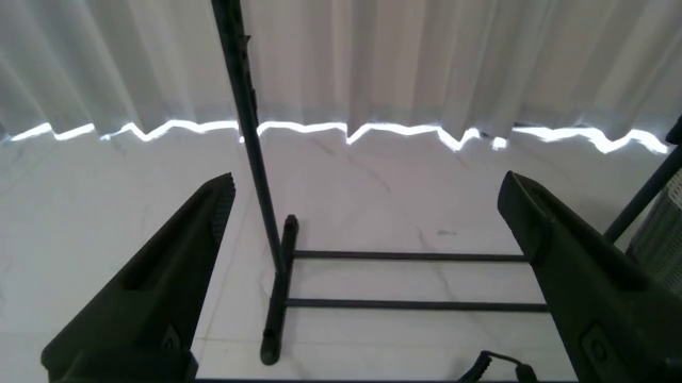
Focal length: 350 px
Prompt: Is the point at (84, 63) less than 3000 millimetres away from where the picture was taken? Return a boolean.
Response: True

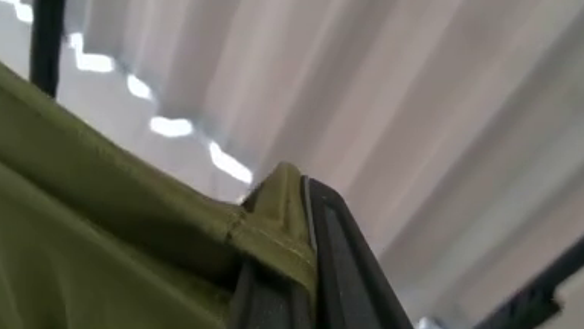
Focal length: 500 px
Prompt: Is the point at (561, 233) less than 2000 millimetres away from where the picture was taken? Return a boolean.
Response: True

